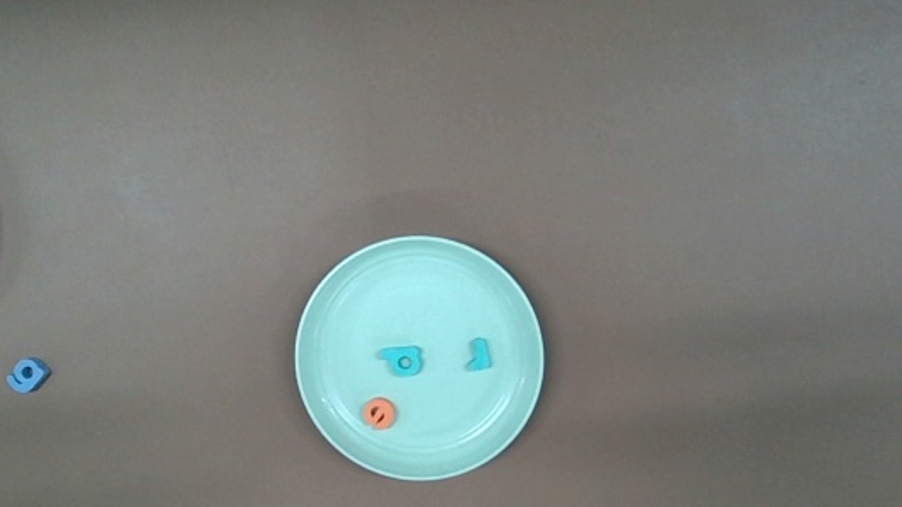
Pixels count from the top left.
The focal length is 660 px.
[request] Could a parallel gripper set to 0.1 meters close around the plate near (415, 325)?
a: Yes
b: No
[reply] b: No
